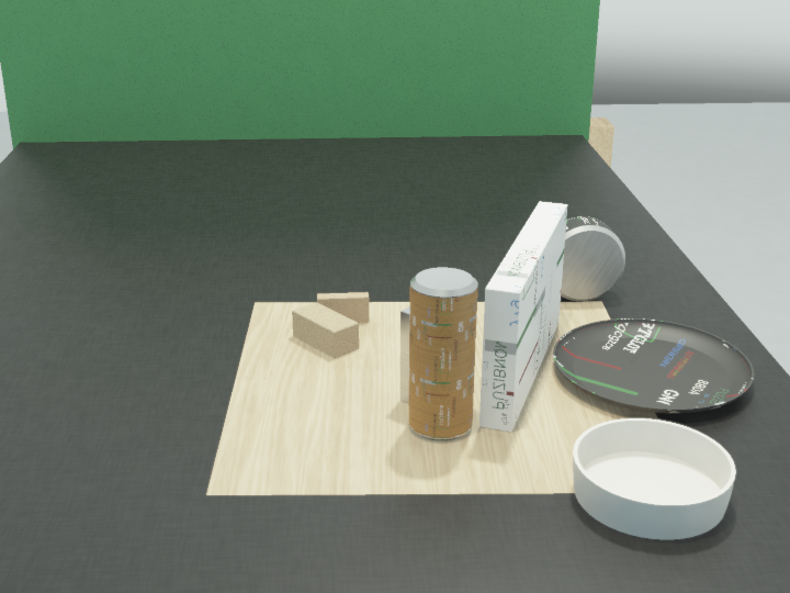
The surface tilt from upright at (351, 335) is 0 degrees.
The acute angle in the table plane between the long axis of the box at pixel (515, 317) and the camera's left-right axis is 72 degrees.
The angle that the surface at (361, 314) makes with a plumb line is 0 degrees.
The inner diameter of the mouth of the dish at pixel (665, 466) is 111 millimetres.
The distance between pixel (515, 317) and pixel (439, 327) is 63 millimetres.
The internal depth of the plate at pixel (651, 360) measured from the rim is 12 millimetres.
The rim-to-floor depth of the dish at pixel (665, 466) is 27 millimetres.
